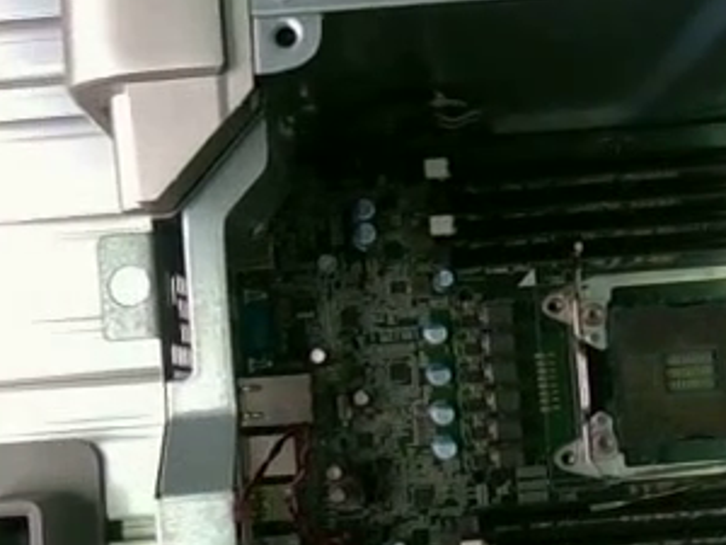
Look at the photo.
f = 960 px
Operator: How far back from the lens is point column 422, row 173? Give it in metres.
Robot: Around 0.353 m
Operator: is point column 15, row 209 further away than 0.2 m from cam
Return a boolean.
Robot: True
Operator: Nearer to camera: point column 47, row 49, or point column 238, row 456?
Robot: Point column 238, row 456
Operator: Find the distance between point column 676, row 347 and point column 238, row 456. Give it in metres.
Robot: Around 0.199 m
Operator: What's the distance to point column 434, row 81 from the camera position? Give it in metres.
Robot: Around 0.289 m
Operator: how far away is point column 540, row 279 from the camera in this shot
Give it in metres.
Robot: Around 0.354 m
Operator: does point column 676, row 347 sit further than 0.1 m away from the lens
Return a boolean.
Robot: True
